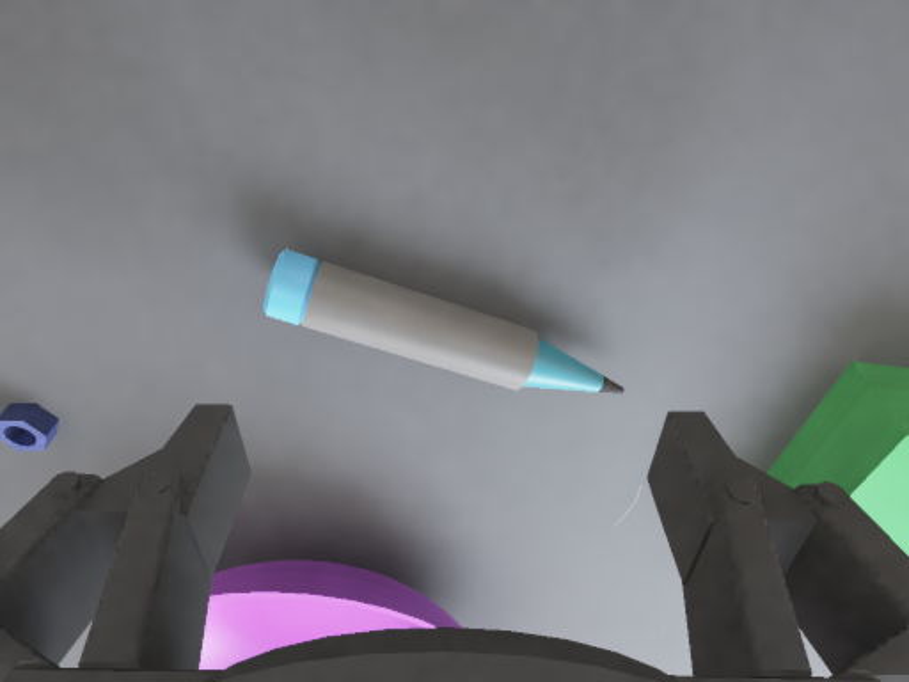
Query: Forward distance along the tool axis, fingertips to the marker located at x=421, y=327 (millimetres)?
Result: about 18 millimetres
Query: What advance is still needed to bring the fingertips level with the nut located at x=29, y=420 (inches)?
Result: about 1.2 inches
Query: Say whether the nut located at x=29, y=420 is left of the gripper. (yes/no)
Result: yes
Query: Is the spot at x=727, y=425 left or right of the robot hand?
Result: right
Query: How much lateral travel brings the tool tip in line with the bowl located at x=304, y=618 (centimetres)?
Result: 5.9 centimetres left
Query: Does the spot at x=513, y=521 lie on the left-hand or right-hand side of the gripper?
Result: right
